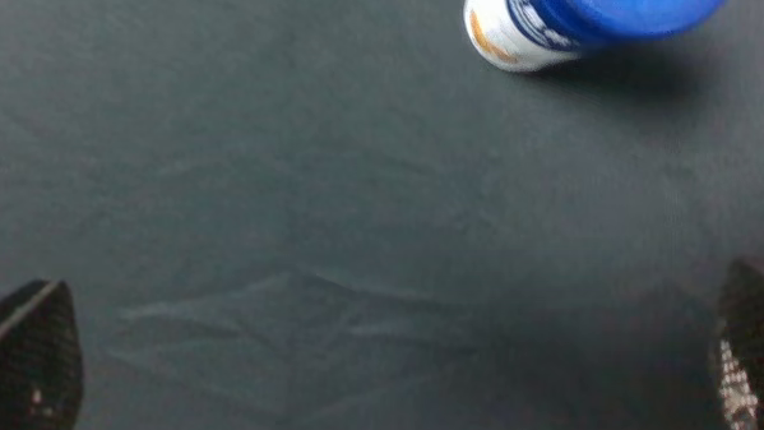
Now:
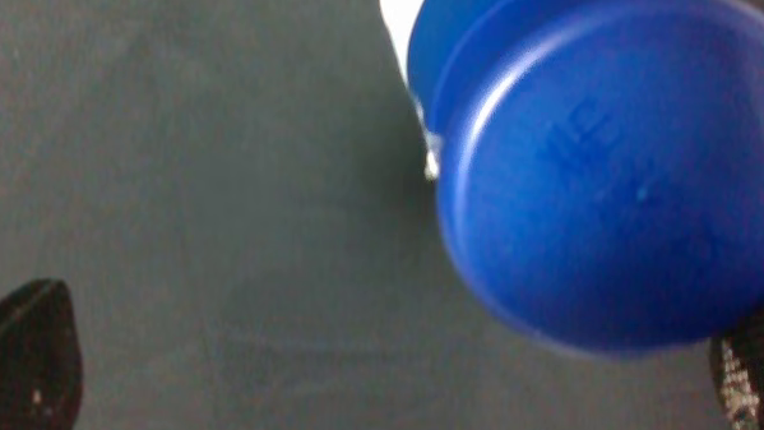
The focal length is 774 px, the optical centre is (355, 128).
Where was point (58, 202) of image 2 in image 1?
[200, 142]
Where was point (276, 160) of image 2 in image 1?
[367, 126]
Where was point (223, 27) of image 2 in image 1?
[344, 22]
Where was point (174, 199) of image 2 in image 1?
[286, 149]
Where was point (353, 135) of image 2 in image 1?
[427, 113]
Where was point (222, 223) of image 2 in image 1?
[319, 173]
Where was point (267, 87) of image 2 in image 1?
[368, 69]
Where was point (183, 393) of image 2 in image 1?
[264, 322]
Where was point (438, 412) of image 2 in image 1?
[472, 366]
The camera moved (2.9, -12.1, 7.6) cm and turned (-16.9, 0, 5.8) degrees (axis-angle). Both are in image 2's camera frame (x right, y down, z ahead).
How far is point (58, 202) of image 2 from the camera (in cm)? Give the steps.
Match in image 1: (200, 142)
Lens distortion: small
With the camera's turn undone = (200, 142) rotated by (16.9, 0, -5.8) degrees = (185, -75)
Parallax in y = -75 - 202 = -277 px
Pixels from centre = -75 - 128 = -203 px
Depth = (focal length * move down - pixels from centre * move ahead) / parallax = (774 * (-12.1) - (-203) * 7.6) / (-277) = (-9365.4 - (-1542.8)) / (-277) = -7822.6 / (-277) = 28.2 cm
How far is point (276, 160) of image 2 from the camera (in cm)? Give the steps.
Match in image 1: (367, 126)
Lens distortion: small
With the camera's turn undone = (367, 126) rotated by (16.9, 0, -5.8) degrees = (355, -110)
Parallax in y = -110 - 160 = -270 px
Pixels from centre = -110 - 128 = -238 px
Depth = (focal length * move down - pixels from centre * move ahead) / parallax = (774 * (-12.1) - (-238) * 7.6) / (-270) = (-9365.4 - (-1808.8)) / (-270) = -7556.6 / (-270) = 28.0 cm
